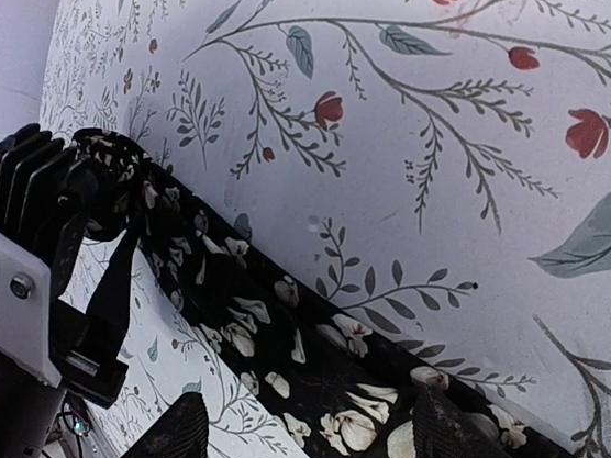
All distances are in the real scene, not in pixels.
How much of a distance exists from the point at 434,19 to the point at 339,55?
34mm

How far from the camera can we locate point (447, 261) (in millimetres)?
95

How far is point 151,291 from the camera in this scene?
21.2 cm

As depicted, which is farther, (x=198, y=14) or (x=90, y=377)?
(x=198, y=14)

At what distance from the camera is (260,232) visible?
142mm

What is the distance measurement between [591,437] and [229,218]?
0.15 meters

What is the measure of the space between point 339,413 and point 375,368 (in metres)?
0.02

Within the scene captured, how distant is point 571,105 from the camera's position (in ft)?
0.23

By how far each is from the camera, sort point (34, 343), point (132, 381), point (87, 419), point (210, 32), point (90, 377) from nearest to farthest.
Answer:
point (34, 343), point (90, 377), point (210, 32), point (132, 381), point (87, 419)

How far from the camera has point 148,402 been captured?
0.792 ft

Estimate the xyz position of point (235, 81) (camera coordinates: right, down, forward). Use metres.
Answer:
(-0.029, -0.061, 0.145)

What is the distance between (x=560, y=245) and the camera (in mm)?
75

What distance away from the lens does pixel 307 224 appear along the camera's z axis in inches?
4.98

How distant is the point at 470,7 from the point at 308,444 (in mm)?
155

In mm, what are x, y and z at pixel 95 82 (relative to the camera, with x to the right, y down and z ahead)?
(-180, -123, 269)

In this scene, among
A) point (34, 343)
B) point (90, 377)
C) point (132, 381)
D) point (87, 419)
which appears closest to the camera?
point (34, 343)

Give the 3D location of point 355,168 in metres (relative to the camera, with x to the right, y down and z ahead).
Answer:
(0.015, -0.018, 0.112)

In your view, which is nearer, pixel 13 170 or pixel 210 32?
pixel 13 170

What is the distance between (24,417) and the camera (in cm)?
10.8

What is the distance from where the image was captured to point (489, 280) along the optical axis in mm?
88

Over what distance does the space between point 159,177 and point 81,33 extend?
27.2 centimetres

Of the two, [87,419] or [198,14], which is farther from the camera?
[87,419]

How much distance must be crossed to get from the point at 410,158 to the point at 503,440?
0.276 ft
